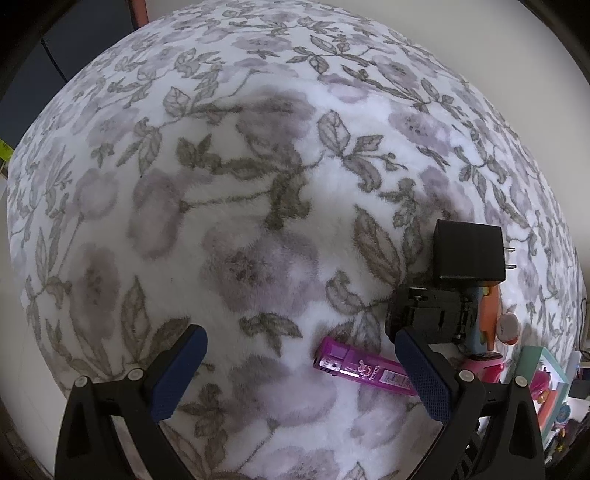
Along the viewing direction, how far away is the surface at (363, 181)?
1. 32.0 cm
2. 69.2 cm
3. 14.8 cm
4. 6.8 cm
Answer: 3
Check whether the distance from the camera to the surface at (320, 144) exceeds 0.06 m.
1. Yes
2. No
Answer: 1
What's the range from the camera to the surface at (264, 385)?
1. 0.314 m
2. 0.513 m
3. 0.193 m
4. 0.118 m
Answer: 4
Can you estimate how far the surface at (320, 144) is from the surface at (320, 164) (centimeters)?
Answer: 1.8 cm
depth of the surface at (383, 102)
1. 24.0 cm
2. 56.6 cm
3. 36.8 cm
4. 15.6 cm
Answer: 4
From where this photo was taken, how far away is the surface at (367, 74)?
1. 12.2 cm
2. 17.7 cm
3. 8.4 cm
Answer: 2
